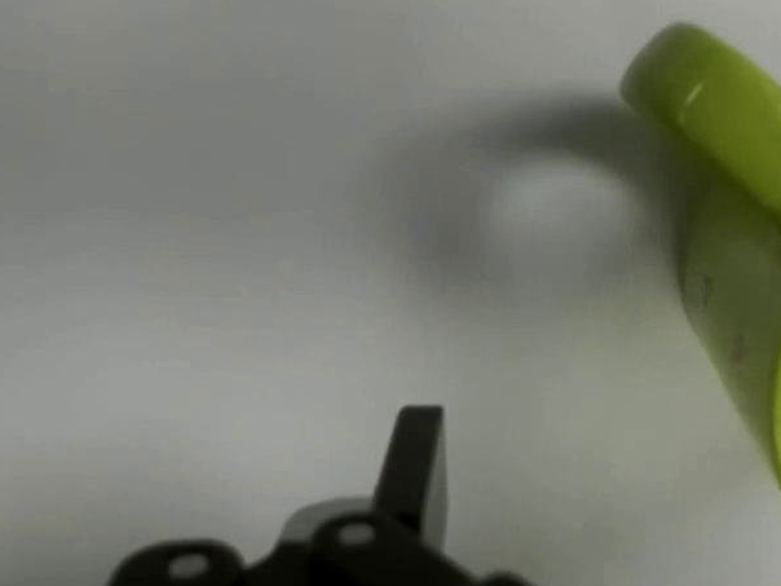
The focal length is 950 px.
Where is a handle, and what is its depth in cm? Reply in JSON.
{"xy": [741, 120], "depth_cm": 16.6}
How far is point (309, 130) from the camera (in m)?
0.23
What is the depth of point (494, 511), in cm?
25.8
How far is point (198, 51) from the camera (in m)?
0.22
